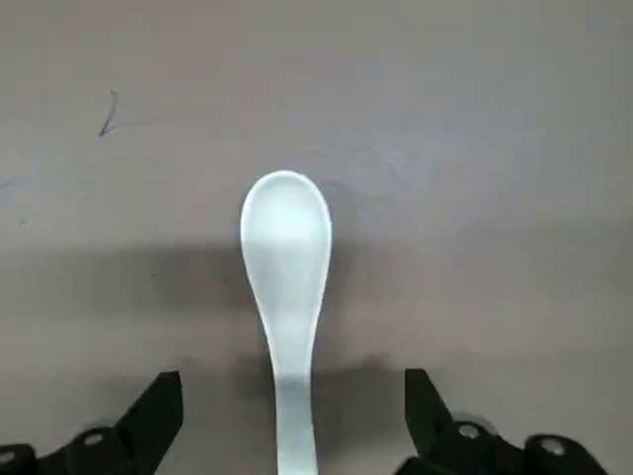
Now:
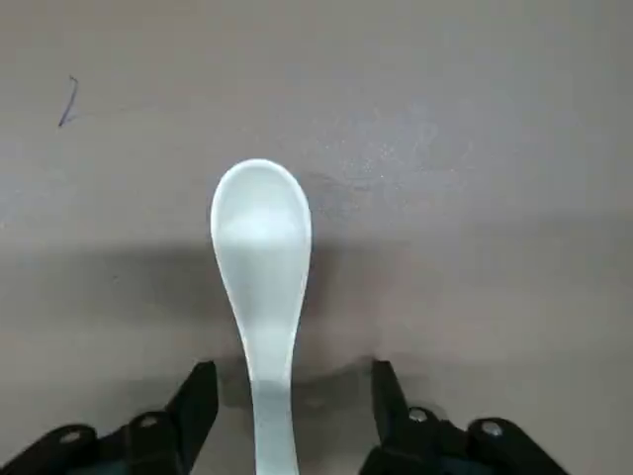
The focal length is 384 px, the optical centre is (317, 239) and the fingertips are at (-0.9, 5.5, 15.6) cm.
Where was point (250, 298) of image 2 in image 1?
[274, 296]
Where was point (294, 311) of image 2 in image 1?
[315, 307]
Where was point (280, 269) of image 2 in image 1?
[302, 270]
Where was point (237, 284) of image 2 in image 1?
[262, 283]
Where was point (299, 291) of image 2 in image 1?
[320, 289]
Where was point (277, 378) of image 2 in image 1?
[299, 371]
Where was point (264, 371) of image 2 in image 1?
[287, 364]
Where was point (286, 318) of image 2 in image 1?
[307, 313]
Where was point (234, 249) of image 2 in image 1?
[260, 252]
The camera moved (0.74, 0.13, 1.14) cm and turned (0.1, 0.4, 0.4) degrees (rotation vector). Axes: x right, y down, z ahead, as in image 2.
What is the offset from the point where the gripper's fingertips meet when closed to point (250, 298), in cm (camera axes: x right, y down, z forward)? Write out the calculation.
In image 1: (274, 296)
Lens distortion: small
With the camera's turn undone = (274, 296) rotated by (-0.1, -0.4, -0.4) degrees = (272, 297)
Disparity in x = 272 - 250 = 22 px
Pixels from centre = 272 - 317 = -45 px
Depth = (focal length × move right - pixels from centre × move ahead) / disparity = (384 × 0.74 - (-45) × 1.14) / 22 = (284.16 - (-51.3)) / 22 = 335.46 / 22 = 15.2 cm
Right of the camera = (x - centre x) × depth / focal length = (250 - 317) × 15.2 / 384 = -2.7 cm
Down from the camera = (y - centre y) × depth / focal length = (298 - 239) × 15.2 / 384 = 2.3 cm
Offset = (right, down, depth) - fingertips = (-2.7, 2.3, 15.2) - (-0.9, 5.5, 15.6) = (-1.8, -3.2, -0.4) cm
If I closed now, would that point be between the fingertips? no
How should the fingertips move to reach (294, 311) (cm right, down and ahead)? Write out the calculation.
In image 1: (315, 307)
Lens distortion: small
With the camera's turn undone = (315, 307) rotated by (-0.1, -0.4, -0.4) degrees = (313, 308)
Disparity in x = 313 - 294 = 19 px
Pixels from centre = 313 - 317 = -4 px
Depth = (focal length × move right - pixels from centre × move ahead) / disparity = (384 × 0.74 - (-4) × 1.14) / 19 = (284.16 - (-4.56)) / 19 = 288.72 / 19 = 15.2 cm
Right of the camera = (x - centre x) × depth / focal length = (294 - 317) × 15.2 / 384 = -0.9 cm
Down from the camera = (y - centre y) × depth / focal length = (311 - 239) × 15.2 / 384 = 2.8 cm
Offset = (right, down, depth) - fingertips = (-0.9, 2.8, 15.2) - (-0.9, 5.5, 15.6) = (0.0, -2.7, -0.4) cm
If I closed now, would that point be between the fingertips? no
